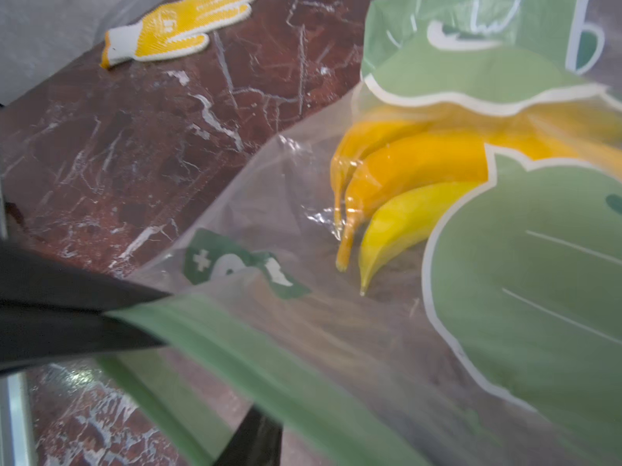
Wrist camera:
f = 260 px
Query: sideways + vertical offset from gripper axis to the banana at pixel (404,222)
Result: right: 3.8cm and up: 3.0cm
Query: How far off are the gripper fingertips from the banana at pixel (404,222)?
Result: ~8.3cm
